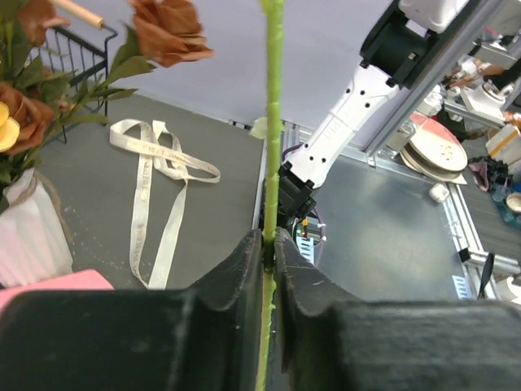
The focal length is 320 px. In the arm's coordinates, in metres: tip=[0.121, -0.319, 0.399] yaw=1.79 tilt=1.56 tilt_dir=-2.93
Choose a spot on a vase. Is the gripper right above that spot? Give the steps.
Vase: at (35, 252)
Where the gripper would land: (186, 379)
Gap right in the image ≈ -0.192 m
Gap up in the image ≈ 0.089 m
Image right, in the arm's axes = (cos(yaw), sin(yaw)) = (cos(1.79), sin(1.79)) = (-0.217, 0.976)
Image up, in the arm's axes = (-sin(yaw), cos(yaw)) = (-0.976, -0.217)
Move = gap right × image right + gap up × image up = -0.192 × (-0.217, 0.976) + 0.089 × (-0.976, -0.217) = (-0.045, -0.207) m
New position = tip + move = (0.121, -0.319) + (-0.045, -0.207) = (0.076, -0.526) m
Length of the move = √((-0.045)² + (-0.207)²) = 0.212 m
Lined up (within 0.02 m)? 0.212 ≥ 0.02, so no
